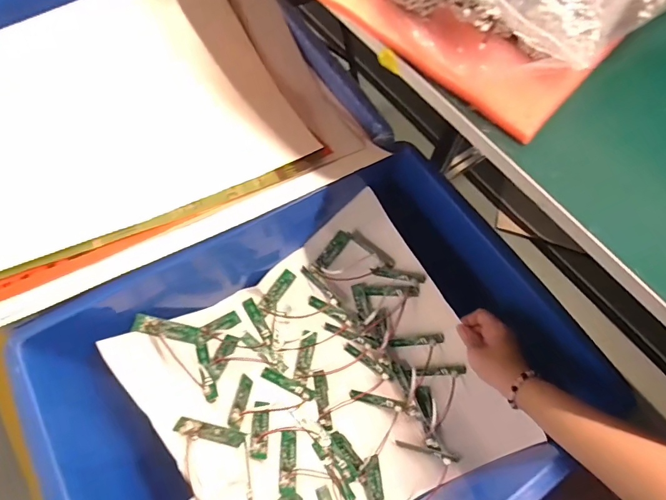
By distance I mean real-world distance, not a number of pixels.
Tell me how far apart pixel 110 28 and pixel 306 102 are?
1.092 feet

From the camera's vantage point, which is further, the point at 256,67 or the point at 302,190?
the point at 256,67

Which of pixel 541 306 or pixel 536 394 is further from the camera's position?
pixel 541 306

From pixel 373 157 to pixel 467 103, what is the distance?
0.19 metres

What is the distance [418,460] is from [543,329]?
0.24 m

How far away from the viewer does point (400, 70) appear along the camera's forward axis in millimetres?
378

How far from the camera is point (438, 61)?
352 millimetres

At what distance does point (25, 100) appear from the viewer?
57.9 cm

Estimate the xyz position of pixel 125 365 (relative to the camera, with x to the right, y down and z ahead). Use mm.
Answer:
(-234, 130, 461)

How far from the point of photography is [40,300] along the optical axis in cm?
44.1

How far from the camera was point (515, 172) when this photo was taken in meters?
0.33

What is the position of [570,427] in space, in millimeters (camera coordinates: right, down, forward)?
(214, 160, 369)

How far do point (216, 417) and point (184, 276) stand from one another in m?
0.20

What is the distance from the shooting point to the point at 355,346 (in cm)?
58.8

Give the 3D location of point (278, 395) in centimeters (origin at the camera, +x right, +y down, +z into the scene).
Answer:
(-7.5, 20.2, 56.9)

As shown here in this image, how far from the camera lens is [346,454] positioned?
0.56 meters

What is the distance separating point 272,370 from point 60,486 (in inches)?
10.75

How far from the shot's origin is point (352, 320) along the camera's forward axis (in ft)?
1.95

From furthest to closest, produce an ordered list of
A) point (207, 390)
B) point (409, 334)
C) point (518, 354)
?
point (409, 334) > point (207, 390) > point (518, 354)

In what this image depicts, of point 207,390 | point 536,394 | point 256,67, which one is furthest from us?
point 256,67

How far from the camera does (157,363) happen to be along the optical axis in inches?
19.37

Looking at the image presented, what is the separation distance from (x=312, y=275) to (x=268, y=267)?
0.07 meters
